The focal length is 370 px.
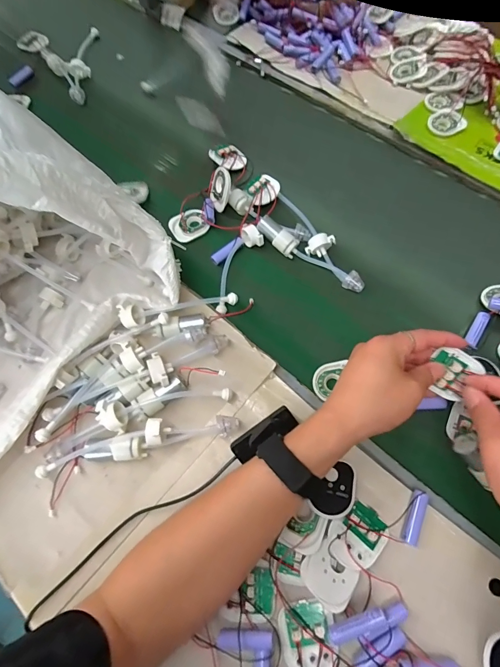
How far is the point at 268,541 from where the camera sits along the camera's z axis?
315 millimetres

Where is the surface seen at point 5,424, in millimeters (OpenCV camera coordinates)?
(-245, 91, 376)

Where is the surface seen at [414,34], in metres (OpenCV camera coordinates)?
(0.308, -0.559, 0.686)

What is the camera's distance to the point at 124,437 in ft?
1.29

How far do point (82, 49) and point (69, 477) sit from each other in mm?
798

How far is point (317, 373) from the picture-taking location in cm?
43.6

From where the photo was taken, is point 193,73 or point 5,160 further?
point 193,73

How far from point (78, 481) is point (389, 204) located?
2.044 ft

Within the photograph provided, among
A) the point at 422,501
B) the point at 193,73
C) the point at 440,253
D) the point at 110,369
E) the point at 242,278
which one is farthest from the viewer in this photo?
the point at 440,253

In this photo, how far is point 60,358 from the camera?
0.39 metres

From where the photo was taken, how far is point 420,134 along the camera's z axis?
585mm

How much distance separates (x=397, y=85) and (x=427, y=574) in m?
0.73

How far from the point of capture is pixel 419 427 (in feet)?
1.34

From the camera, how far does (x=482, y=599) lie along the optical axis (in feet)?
1.12

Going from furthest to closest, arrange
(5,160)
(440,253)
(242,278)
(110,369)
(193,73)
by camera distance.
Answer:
(440,253), (193,73), (242,278), (110,369), (5,160)

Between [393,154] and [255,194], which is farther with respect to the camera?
[393,154]

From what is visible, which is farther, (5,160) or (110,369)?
(110,369)

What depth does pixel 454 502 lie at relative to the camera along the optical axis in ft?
1.24

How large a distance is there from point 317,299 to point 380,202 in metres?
0.27

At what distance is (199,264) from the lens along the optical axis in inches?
19.95

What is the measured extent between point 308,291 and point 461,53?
0.53 meters

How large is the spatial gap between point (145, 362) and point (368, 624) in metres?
0.32

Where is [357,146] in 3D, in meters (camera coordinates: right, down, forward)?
(0.178, -0.309, 0.609)
